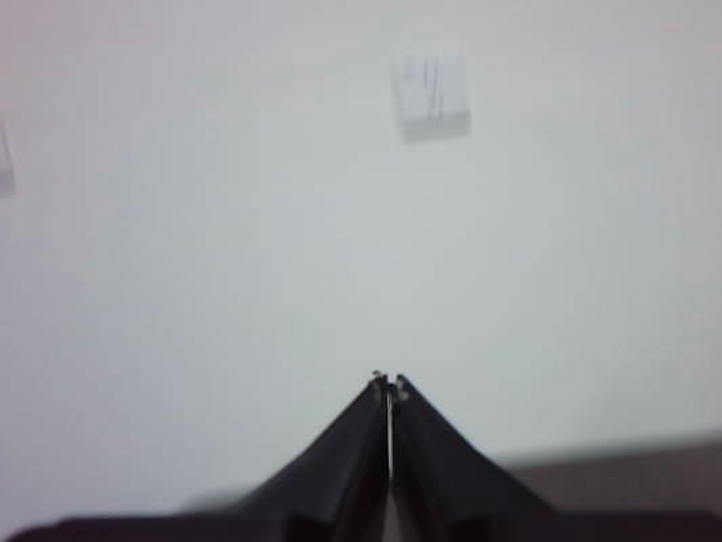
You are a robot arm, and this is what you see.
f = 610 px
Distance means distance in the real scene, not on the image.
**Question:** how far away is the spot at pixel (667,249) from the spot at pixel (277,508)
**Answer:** 79.2 centimeters

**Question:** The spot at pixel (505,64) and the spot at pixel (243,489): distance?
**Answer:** 62.8 centimeters

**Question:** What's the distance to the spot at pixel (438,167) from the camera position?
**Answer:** 75.0 centimeters

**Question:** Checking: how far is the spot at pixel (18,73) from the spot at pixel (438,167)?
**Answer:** 49.9 centimeters

